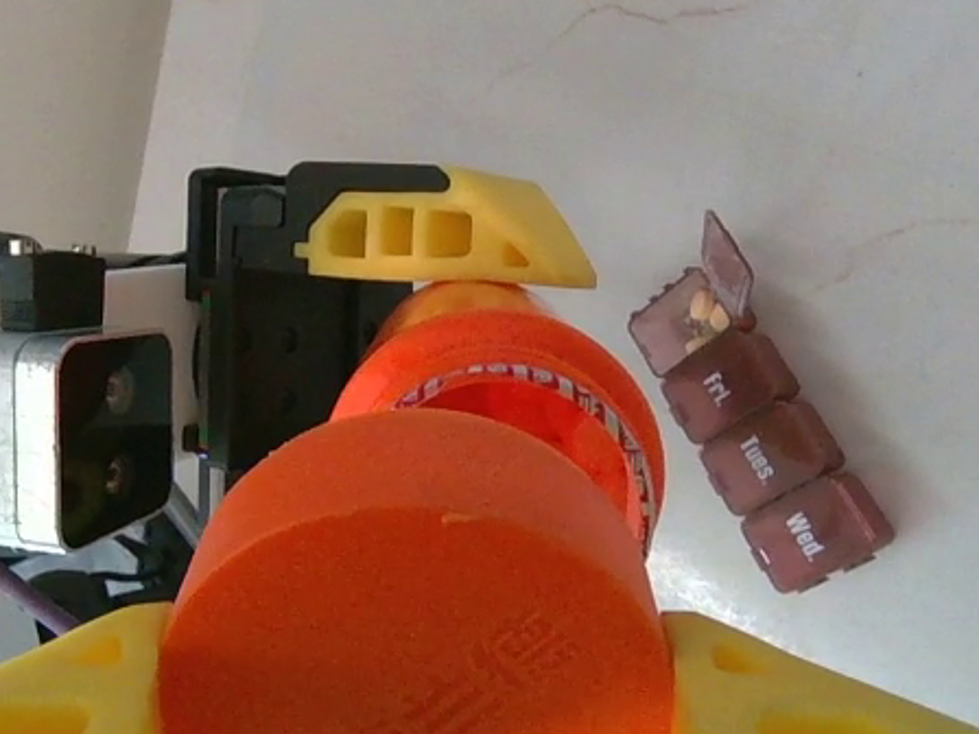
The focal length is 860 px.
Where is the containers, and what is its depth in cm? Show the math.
Position in the image: (763, 448)
Edge pixels: (678, 280), (835, 570)
Apparent size = √((835 − 678)² + (570 − 280)²) = 330 px
Actual size ≈ 11.3 cm
Distance = focal length × actual size ÷ apparent size = 860 × 11.3 ÷ 330 = 29.4 cm
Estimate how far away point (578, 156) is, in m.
0.375
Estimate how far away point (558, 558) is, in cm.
7.3
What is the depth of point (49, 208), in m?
0.743
